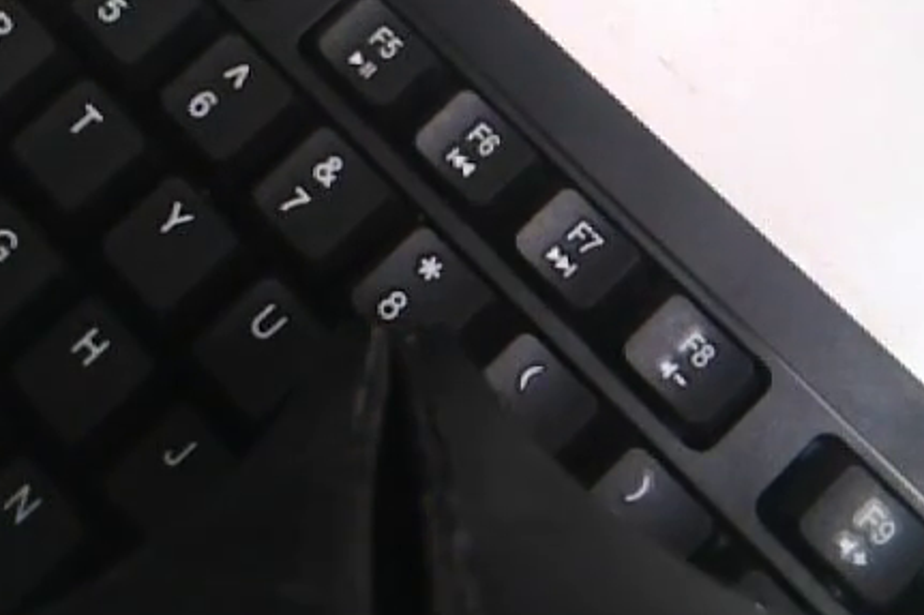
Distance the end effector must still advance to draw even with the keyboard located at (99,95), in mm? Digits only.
40
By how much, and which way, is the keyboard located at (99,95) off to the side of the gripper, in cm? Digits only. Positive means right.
-4
